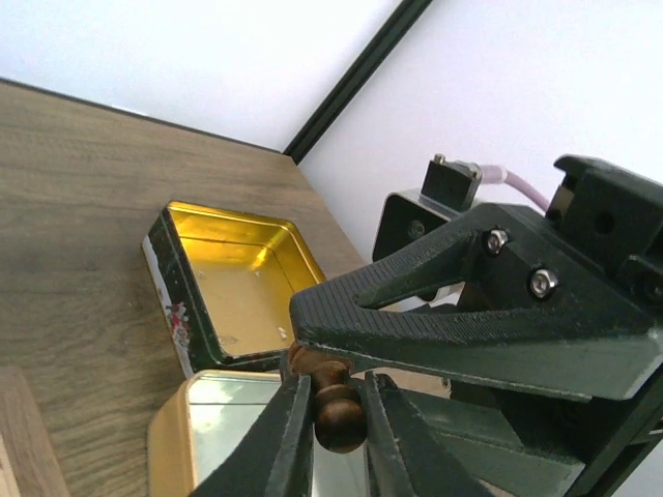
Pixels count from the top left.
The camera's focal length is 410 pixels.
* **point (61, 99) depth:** 45.7 centimetres
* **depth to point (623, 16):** 52.6 centimetres
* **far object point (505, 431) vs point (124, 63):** point (124, 63)
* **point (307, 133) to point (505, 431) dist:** 75.3 centimetres
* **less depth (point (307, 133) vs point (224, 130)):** point (224, 130)
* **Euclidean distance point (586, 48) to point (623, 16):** 4.9 centimetres
